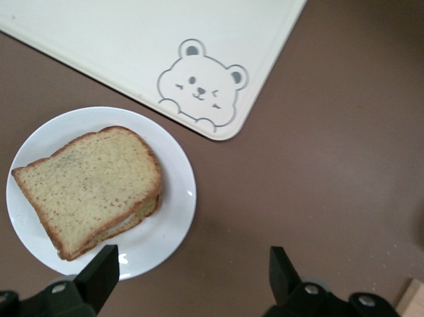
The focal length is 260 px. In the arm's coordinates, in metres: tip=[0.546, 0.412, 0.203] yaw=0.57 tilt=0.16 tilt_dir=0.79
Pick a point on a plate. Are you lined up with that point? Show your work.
Plate: at (172, 218)
Going straight down, the gripper lands at: (182, 192)
Offset right in the image ≈ -0.015 m
Offset up in the image ≈ -0.037 m
Image right, in the arm's axes = (cos(yaw), sin(yaw)) = (cos(0.57), sin(0.57)) = (0.842, 0.540)
Image up, in the arm's axes = (-sin(yaw), cos(yaw)) = (-0.540, 0.842)
Move = offset right × image right + offset up × image up = -0.015 × (0.842, 0.540) + (-0.037) × (-0.540, 0.842) = (0.007, -0.039) m
New position = tip + move = (0.546, 0.412) + (0.007, -0.039) = (0.553, 0.373) m
Length of the move = √(0.007² + (-0.039)²) = 0.040 m
Lined up (within 0.02 m)? 0.040 ≥ 0.02, so no
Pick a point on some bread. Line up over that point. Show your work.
Bread: at (90, 188)
Going straight down, the gripper lands at: (182, 192)
Offset right in the image ≈ -0.109 m
Offset up in the image ≈ 0.017 m
Image right, in the arm's axes = (cos(yaw), sin(yaw)) = (cos(0.57), sin(0.57)) = (0.842, 0.540)
Image up, in the arm's axes = (-sin(yaw), cos(yaw)) = (-0.540, 0.842)
Move = offset right × image right + offset up × image up = -0.109 × (0.842, 0.540) + 0.017 × (-0.540, 0.842) = (-0.101, -0.045) m
New position = tip + move = (0.546, 0.412) + (-0.101, -0.045) = (0.445, 0.367) m
Length of the move = √((-0.101)² + (-0.045)²) = 0.111 m
Lined up before the move (within 0.02 m)? 0.111 ≥ 0.02, so no
